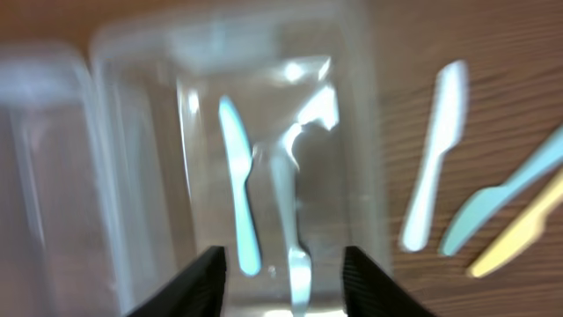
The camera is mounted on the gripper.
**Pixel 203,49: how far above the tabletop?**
0.0cm

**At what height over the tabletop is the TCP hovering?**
19.9cm

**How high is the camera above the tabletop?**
29.2cm

